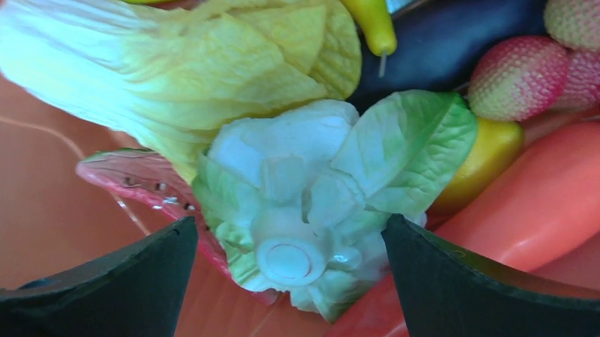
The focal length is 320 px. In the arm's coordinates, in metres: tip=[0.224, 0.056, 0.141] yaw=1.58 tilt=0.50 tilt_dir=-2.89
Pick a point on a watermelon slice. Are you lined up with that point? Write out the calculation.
Watermelon slice: at (136, 176)
Spot straight below the gripper: (287, 218)
Gap right in the picture ≈ -0.105 m
Gap up in the picture ≈ -0.003 m
Picture right, in the arm's axes = (cos(yaw), sin(yaw)) = (cos(1.58), sin(1.58)) = (-0.009, 1.000)
Picture up, in the arm's axes = (-sin(yaw), cos(yaw)) = (-1.000, -0.009)
Move = gap right × picture right + gap up × picture up = -0.105 × (-0.009, 1.000) + (-0.003) × (-1.000, -0.009) = (0.004, -0.105) m
New position = tip + move = (0.224, 0.056) + (0.004, -0.105) = (0.228, -0.049) m
Distance to move = √(0.004² + (-0.105)²) = 0.105 m
Lined up (within 0.02 m)? 0.105 ≥ 0.02, so no
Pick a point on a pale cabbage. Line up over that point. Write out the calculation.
Pale cabbage: at (162, 67)
Spot straight below the gripper: (287, 218)
Gap right in the picture ≈ -0.060 m
Gap up in the picture ≈ 0.065 m
Picture right, in the arm's axes = (cos(yaw), sin(yaw)) = (cos(1.58), sin(1.58)) = (-0.009, 1.000)
Picture up, in the arm's axes = (-sin(yaw), cos(yaw)) = (-1.000, -0.009)
Move = gap right × picture right + gap up × picture up = -0.060 × (-0.009, 1.000) + 0.065 × (-1.000, -0.009) = (-0.064, -0.061) m
New position = tip + move = (0.224, 0.056) + (-0.064, -0.061) = (0.160, -0.005) m
Distance to move = √((-0.064)² + (-0.061)²) = 0.088 m
Lined up to begin with (within 0.02 m)? 0.088 ≥ 0.02, so no
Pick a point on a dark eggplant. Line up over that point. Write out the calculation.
Dark eggplant: at (440, 45)
Spot straight below the gripper: (287, 218)
Gap right in the picture ≈ 0.071 m
Gap up in the picture ≈ 0.074 m
Picture right, in the arm's axes = (cos(yaw), sin(yaw)) = (cos(1.58), sin(1.58)) = (-0.009, 1.000)
Picture up, in the arm's axes = (-sin(yaw), cos(yaw)) = (-1.000, -0.009)
Move = gap right × picture right + gap up × picture up = 0.071 × (-0.009, 1.000) + 0.074 × (-1.000, -0.009) = (-0.075, 0.070) m
New position = tip + move = (0.224, 0.056) + (-0.075, 0.070) = (0.149, 0.126) m
Distance to move = √((-0.075)² + 0.070²) = 0.103 m
Lined up to begin with (within 0.02 m)? 0.103 ≥ 0.02, so no
